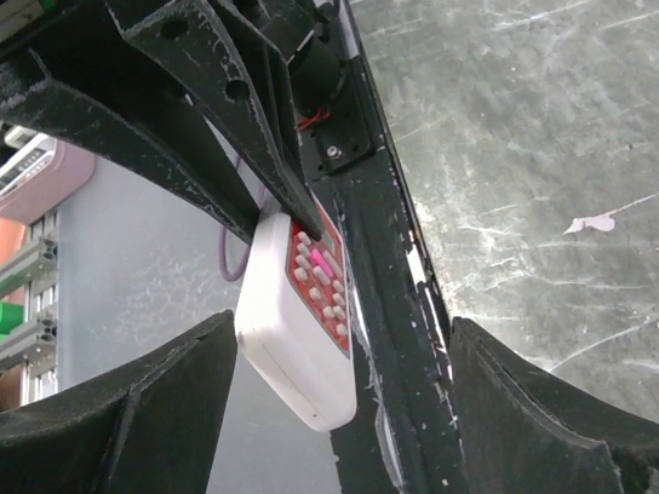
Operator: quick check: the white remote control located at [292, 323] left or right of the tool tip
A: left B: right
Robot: A
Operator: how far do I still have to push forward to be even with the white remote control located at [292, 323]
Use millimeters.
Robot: 7 mm
